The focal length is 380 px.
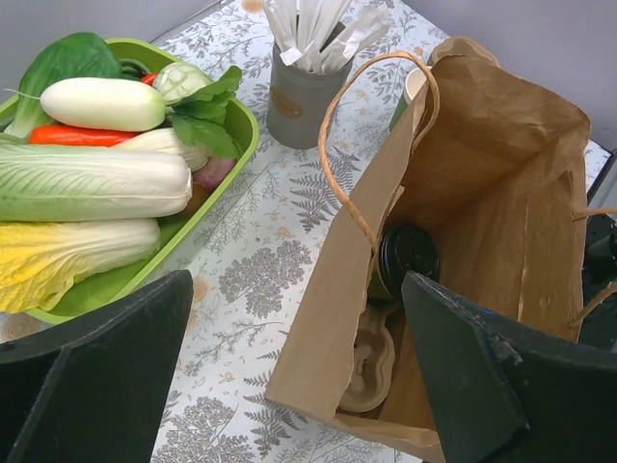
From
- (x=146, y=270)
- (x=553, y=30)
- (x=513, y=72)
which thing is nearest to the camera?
(x=146, y=270)

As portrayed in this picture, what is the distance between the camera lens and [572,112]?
0.920ft

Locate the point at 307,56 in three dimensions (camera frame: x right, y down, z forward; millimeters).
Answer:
(7, -201, 424)

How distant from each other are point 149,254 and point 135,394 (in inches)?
15.14

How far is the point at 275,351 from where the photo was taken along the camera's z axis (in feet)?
1.563

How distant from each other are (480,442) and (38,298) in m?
0.425

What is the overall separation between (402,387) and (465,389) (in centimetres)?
34.4

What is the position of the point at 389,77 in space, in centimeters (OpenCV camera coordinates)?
(16.1, -28.4, 67.9)

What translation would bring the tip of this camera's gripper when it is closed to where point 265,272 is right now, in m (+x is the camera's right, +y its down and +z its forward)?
(-0.046, 0.033, 0.362)

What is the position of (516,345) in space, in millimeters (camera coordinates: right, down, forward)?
(44, 23, 77)

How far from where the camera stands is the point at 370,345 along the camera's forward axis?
44.8cm

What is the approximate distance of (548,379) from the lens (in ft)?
0.208

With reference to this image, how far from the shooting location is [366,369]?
0.437 meters

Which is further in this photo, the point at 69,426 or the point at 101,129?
the point at 101,129

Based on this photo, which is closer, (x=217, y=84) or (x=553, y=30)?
(x=217, y=84)

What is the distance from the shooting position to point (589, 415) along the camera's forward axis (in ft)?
0.184

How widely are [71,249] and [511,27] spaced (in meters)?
0.810

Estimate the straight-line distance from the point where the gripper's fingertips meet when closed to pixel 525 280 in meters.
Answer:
0.200

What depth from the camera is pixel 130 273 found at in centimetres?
47.6

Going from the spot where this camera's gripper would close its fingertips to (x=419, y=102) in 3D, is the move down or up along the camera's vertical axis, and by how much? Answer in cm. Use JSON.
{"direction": "up", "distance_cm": 10.8}

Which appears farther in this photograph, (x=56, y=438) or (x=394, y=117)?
(x=394, y=117)

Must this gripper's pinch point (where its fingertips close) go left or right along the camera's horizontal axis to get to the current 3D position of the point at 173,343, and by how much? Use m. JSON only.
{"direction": "left", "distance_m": 0.043}

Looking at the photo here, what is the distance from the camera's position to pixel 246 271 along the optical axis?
1.667ft

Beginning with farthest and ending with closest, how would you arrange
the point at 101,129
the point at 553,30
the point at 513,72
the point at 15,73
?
the point at 513,72
the point at 553,30
the point at 15,73
the point at 101,129

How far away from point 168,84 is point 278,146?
18.8 cm

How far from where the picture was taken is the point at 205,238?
51.6 cm

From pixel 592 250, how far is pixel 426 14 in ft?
1.866
